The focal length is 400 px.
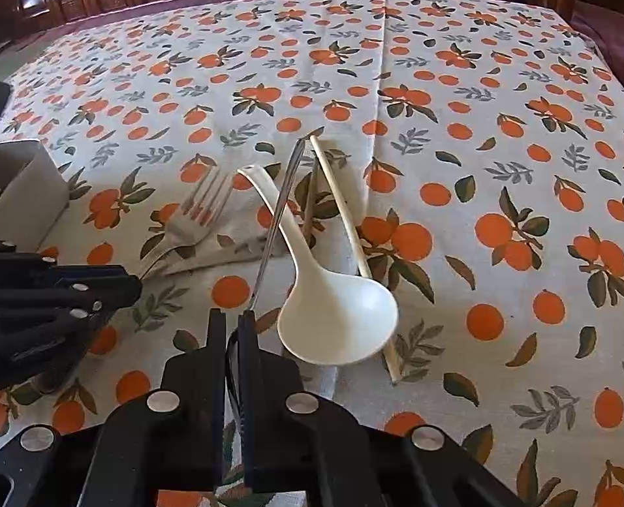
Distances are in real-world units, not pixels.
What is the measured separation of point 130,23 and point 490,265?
29.76 inches

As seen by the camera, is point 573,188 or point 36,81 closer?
point 573,188

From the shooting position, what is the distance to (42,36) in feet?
3.998

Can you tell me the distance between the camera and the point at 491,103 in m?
0.316

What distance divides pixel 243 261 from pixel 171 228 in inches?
2.38

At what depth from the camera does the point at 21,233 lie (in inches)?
9.17

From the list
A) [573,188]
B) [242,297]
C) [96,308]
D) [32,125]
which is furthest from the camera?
[32,125]

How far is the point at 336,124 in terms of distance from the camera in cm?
31.1

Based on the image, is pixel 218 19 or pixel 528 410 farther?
pixel 218 19

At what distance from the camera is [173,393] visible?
7.8 cm

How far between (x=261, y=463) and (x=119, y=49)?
0.646 meters

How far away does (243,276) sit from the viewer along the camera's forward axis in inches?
8.88

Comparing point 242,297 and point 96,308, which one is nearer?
point 96,308

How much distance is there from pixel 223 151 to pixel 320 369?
19.2 cm

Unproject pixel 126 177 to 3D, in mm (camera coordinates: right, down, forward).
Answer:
(-149, -62, 297)

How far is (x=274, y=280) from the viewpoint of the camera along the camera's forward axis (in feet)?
0.731

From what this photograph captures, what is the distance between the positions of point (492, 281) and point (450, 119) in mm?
157

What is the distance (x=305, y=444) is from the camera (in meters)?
0.074

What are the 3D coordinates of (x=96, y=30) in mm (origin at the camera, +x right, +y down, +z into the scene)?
(-423, -457, 640)

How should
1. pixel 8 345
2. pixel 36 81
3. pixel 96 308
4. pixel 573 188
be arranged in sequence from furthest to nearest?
pixel 36 81, pixel 573 188, pixel 96 308, pixel 8 345

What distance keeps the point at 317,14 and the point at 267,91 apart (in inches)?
9.36

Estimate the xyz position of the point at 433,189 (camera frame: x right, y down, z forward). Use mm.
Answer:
(81, -41, 257)

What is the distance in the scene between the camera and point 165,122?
345 mm
